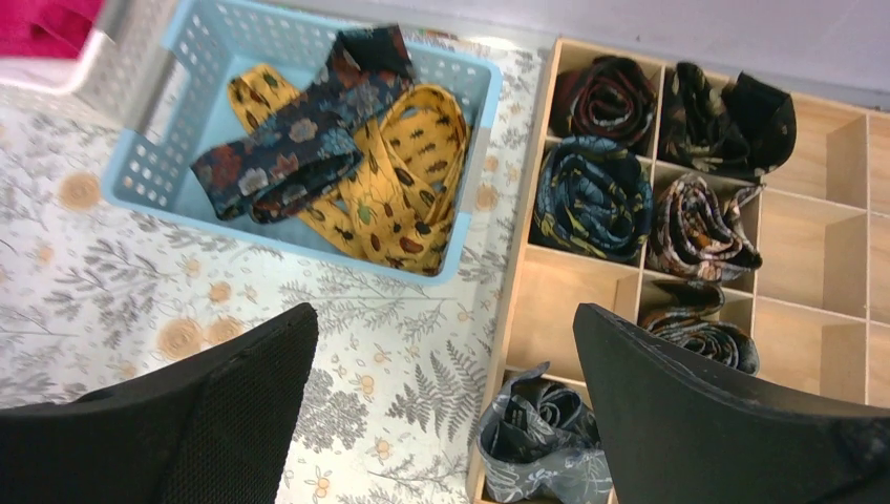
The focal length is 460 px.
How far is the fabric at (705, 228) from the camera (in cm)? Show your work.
True size: about 7.8 cm
Endpoints: (655, 220), (745, 235)
Size in pixels = sqrt((745 - 655)^2 + (235 - 220)^2) = 91 px
Depth = focal length * true size / size in pixels = 460 * 7.8 / 91 = 39.4 cm
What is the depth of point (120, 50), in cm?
41.6
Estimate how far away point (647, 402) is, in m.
0.097
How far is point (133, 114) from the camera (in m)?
0.374
